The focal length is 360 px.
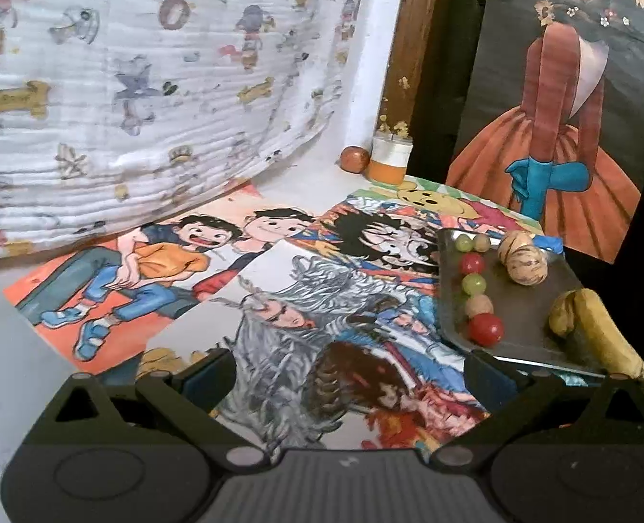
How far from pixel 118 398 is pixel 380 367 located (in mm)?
179

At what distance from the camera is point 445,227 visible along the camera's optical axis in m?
0.54

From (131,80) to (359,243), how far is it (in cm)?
31.3

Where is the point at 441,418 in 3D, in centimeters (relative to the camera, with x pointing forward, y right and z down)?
(20.2, 7.4, 10.0)

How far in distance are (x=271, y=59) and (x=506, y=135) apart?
726 mm

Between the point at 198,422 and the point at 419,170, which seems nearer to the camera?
the point at 198,422

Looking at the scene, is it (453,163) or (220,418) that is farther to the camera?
(453,163)

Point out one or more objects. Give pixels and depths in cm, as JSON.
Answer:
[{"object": "cartoon posters", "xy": [294, 317], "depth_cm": 27.9}, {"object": "patterned cloth", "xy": [129, 75], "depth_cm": 25.0}, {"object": "small white-and-orange jar", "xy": [391, 159], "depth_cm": 69.7}, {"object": "round reddish fruit", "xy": [354, 159], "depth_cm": 75.4}]

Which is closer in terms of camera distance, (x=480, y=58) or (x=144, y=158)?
(x=144, y=158)

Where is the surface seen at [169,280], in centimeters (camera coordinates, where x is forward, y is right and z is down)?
(29.5, -13.5, 1.7)

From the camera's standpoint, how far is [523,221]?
680 mm

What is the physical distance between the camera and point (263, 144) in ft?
1.64

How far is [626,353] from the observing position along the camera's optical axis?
0.688 ft

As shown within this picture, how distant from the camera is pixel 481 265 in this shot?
388mm

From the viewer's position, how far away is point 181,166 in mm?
352

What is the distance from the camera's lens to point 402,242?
0.46 metres

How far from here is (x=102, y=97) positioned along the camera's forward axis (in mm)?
236
